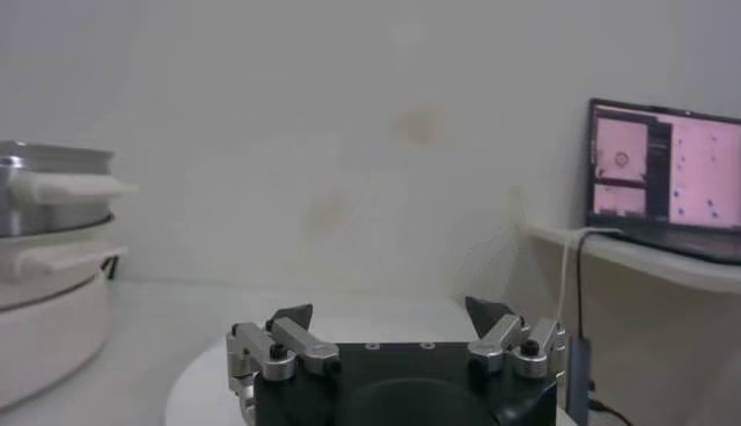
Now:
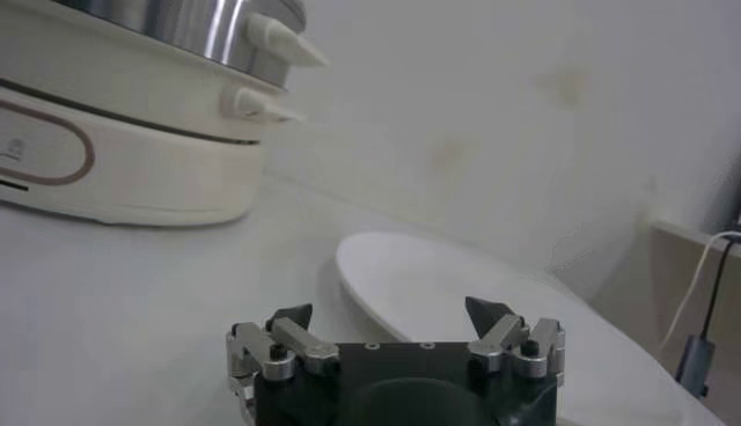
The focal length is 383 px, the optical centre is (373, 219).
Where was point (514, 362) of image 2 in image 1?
on the gripper
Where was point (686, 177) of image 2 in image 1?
[543, 182]
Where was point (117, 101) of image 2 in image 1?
out of view
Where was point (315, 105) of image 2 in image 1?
[180, 201]
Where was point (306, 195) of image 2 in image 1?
[188, 294]
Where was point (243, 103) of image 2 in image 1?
[27, 268]
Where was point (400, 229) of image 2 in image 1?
[291, 304]
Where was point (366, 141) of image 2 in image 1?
[241, 223]
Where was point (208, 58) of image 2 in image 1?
out of view
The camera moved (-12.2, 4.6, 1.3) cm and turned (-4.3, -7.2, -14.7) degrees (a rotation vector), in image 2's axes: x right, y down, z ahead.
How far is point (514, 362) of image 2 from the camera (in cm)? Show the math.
Same point in image 1: it moves with the camera, so can't triangulate
Depth by eye ≈ 15.0 cm
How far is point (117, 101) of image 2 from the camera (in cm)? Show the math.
Same point in image 1: out of view, so can't triangulate
Depth by eye ≈ 27.5 cm
